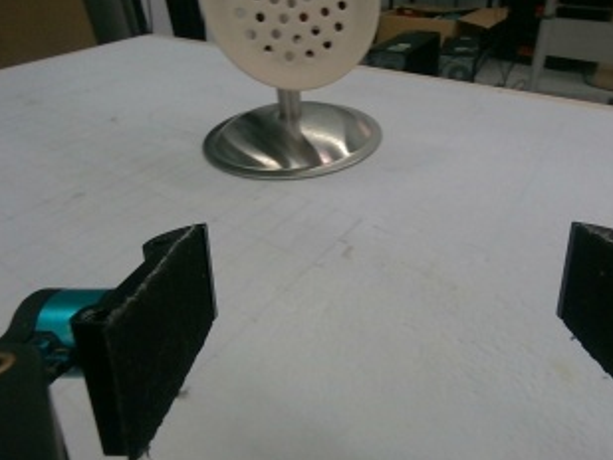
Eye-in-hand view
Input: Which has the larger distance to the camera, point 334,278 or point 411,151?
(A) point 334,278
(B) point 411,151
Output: (B) point 411,151
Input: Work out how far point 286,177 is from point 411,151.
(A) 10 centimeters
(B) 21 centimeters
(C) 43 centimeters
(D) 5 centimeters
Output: (A) 10 centimeters
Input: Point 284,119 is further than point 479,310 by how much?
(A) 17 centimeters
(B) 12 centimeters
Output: (A) 17 centimeters
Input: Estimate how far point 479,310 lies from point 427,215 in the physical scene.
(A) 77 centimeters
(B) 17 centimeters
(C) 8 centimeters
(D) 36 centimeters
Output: (C) 8 centimeters
